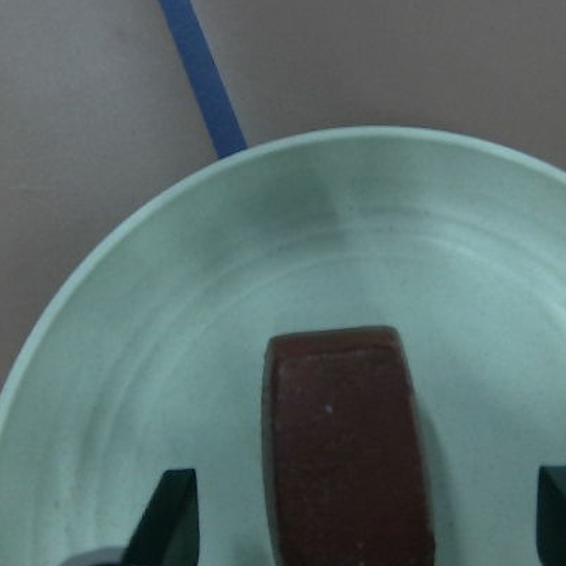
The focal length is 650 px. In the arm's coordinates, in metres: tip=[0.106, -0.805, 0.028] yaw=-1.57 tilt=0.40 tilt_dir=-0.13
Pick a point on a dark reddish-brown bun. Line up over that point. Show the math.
Dark reddish-brown bun: pixel (348, 451)
Where the gripper would land: (363, 490)
Offset right in the image ≈ -0.006 m
Offset up in the image ≈ 0.010 m
Image right, in the arm's axes = (cos(yaw), sin(yaw)) = (cos(-1.57), sin(-1.57)) = (0.001, -1.000)
Image up, in the arm's axes = (-sin(yaw), cos(yaw)) = (1.000, 0.001)
Move = offset right × image right + offset up × image up = -0.006 × (0.001, -1.000) + 0.010 × (1.000, 0.001) = (0.010, 0.006) m
Goal = tip + move = (0.106, -0.805) + (0.010, 0.006) = (0.116, -0.799) m
Distance to move = √(0.010² + 0.006²) = 0.012 m
Lined up before moving (within 0.02 m)? 0.012 < 0.02, so yes
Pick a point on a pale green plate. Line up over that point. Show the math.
Pale green plate: pixel (493, 285)
Where the gripper would land: (363, 490)
Offset right in the image ≈ 0.042 m
Offset up in the image ≈ 0.056 m
Image right, in the arm's axes = (cos(yaw), sin(yaw)) = (cos(-1.57), sin(-1.57)) = (0.001, -1.000)
Image up, in the arm's axes = (-sin(yaw), cos(yaw)) = (1.000, 0.001)
Move = offset right × image right + offset up × image up = 0.042 × (0.001, -1.000) + 0.056 × (1.000, 0.001) = (0.056, -0.042) m
Goal = tip + move = (0.106, -0.805) + (0.056, -0.042) = (0.162, -0.847) m
Distance to move = √(0.056² + (-0.042)²) = 0.070 m
Lined up before moving (within 0.02 m)? 0.070 ≥ 0.02, so no
